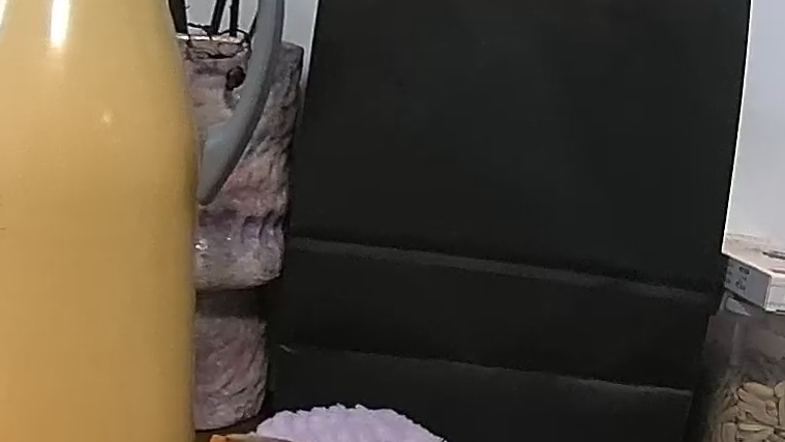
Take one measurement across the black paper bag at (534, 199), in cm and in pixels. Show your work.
Physical size ≈ 25.3 cm
Opposite edges: (292, 161), (724, 229)
Size in pixels = √((724 − 292)² + (229 − 161)²) = 437 px
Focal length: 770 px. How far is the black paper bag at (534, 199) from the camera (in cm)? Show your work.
Distance from the camera = focal length × physical size / size in pixels = 770 × 25.3 / 437 = 44.6 cm
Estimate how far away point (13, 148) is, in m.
0.26
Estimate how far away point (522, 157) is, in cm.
42.2
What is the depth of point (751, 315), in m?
0.42
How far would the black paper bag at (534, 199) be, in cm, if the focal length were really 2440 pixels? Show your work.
Distance from the camera = focal length × physical size / size in pixels = 2440 × 25.3 / 437 = 141.3 cm
